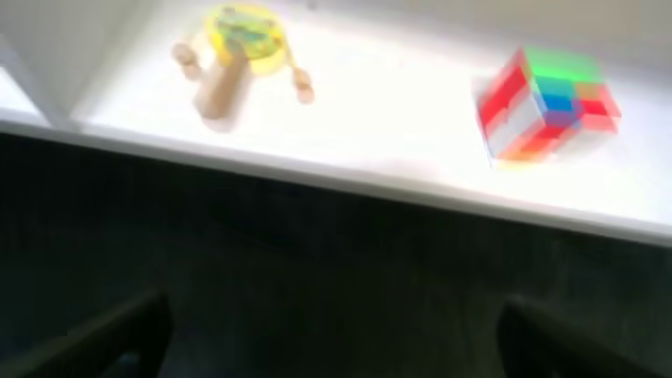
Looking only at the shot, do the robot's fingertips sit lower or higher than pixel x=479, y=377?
higher
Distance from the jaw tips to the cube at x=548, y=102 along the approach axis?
12.6 centimeters
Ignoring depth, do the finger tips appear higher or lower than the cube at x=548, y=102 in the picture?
lower
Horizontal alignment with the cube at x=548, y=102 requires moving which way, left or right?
right
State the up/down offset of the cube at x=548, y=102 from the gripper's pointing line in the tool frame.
up: 2.7 centimeters
